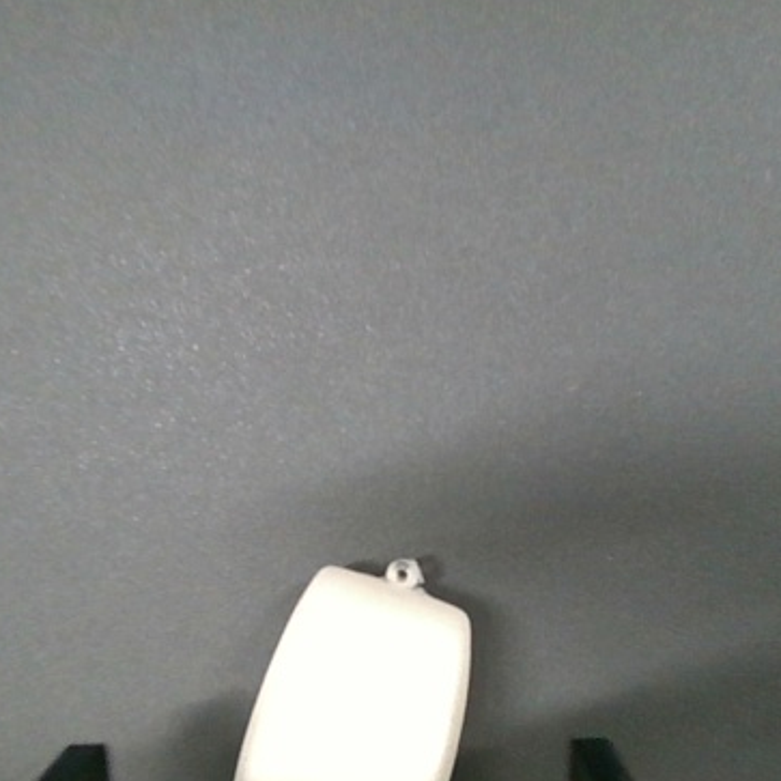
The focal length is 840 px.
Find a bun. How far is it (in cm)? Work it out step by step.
Location: (353, 741)
Edges: (254, 701), (455, 763)
Apparent size = sqrt((455 - 254)^2 + (763 - 701)^2) = 210 px
True size ≈ 3.8 cm
Distance from the camera = focal length * true size / apparent size = 840 * 3.8 / 210 = 15.2 cm
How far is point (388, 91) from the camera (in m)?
0.168
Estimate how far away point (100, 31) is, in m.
0.170
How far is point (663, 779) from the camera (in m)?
0.176
